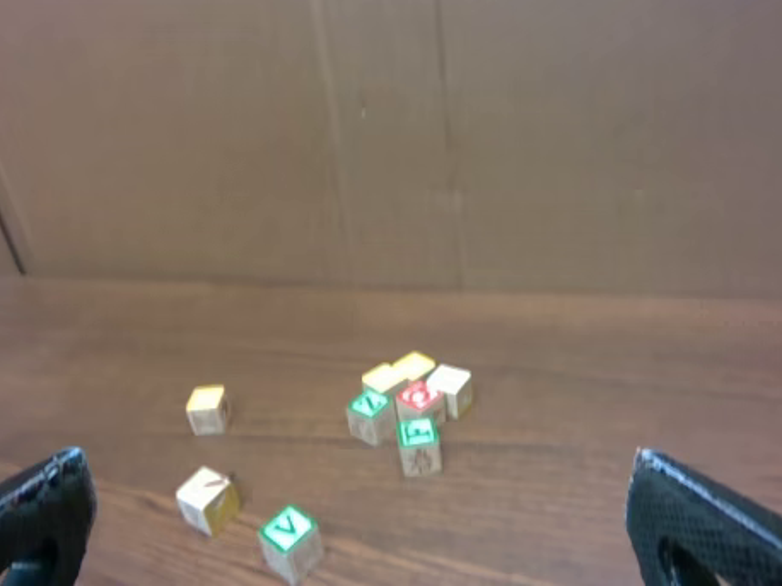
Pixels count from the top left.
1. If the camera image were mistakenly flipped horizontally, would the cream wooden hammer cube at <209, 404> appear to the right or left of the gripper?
right
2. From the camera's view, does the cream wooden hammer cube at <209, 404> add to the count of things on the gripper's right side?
no
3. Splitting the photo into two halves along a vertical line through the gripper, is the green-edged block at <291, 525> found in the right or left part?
left
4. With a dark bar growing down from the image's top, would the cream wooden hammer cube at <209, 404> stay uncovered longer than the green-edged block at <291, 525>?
no
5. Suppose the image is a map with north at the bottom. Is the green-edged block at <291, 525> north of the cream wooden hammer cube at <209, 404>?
yes
